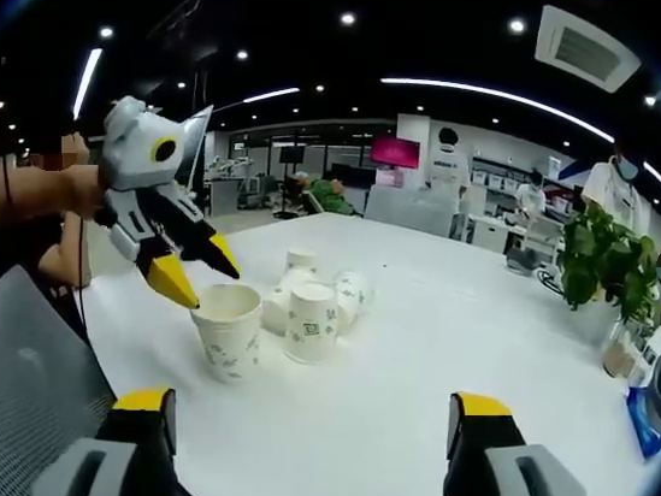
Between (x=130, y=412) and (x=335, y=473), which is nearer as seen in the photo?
(x=130, y=412)

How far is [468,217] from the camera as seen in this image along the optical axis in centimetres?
254.2

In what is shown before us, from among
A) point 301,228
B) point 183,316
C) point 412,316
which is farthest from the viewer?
point 301,228

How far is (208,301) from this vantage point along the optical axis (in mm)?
246

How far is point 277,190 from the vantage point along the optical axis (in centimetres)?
506.5

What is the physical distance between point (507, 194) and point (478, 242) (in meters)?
2.446

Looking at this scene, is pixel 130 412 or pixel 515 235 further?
pixel 515 235

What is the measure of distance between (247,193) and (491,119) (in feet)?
16.659

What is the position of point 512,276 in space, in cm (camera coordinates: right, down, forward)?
(63.0, 7.9, 71.0)

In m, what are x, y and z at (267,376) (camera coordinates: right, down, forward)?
(-0.070, 0.145, 0.256)

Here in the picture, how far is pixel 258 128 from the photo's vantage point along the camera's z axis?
5042mm

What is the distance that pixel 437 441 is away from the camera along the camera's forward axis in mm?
180

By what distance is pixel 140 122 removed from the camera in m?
0.156

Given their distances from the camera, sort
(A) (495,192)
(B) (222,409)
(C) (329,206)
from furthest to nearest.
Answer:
(A) (495,192), (C) (329,206), (B) (222,409)

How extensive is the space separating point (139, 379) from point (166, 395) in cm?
21.0

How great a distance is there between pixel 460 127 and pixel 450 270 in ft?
15.654

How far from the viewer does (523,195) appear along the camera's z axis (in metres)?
2.966

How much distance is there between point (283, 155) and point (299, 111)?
4.532 ft

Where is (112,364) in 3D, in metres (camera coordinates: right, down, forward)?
(-0.273, 0.140, 0.206)

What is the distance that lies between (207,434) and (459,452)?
0.702ft

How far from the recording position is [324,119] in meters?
4.998

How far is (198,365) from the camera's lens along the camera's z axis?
249 millimetres

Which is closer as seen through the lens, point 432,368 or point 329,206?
point 432,368
